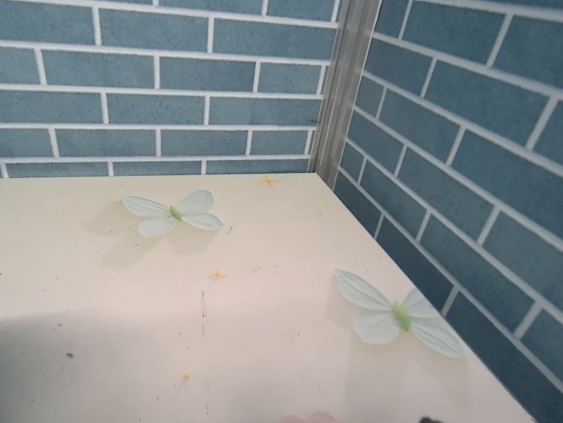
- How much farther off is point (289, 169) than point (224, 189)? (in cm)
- Around 9.9 cm.
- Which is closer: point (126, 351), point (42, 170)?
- Point (126, 351).
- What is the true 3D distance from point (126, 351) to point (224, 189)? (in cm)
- Around 24.3 cm.
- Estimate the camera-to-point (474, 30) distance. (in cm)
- Around 36.3 cm.
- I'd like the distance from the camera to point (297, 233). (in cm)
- Around 41.2 cm.
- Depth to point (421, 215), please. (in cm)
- Around 42.4 cm.
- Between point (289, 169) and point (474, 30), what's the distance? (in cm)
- Around 26.4 cm.
